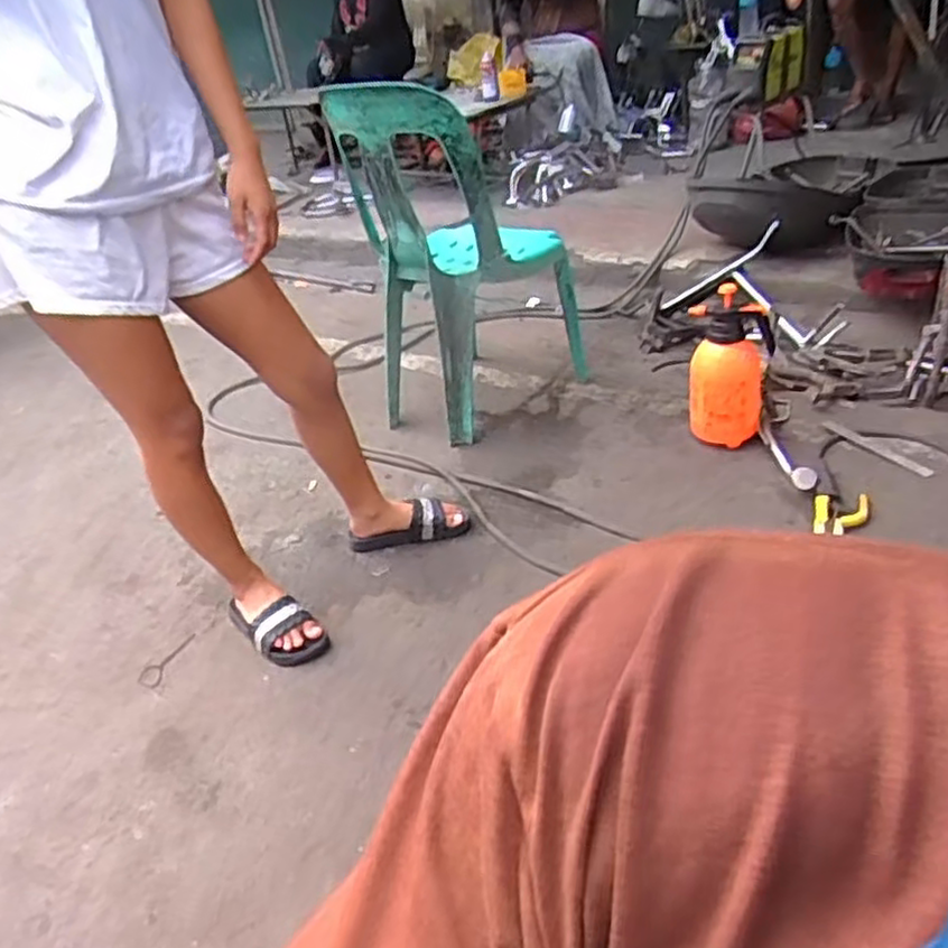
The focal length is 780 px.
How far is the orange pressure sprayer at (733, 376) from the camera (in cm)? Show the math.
Opposite edges: (729, 282), (727, 449)
True size ≈ 34.6 cm
Size in pixels = √((729 - 727)² + (449 - 282)²) = 167 px
Distance = focal length · true size / size in pixels = 780 · 34.6 / 167 = 161.6 cm
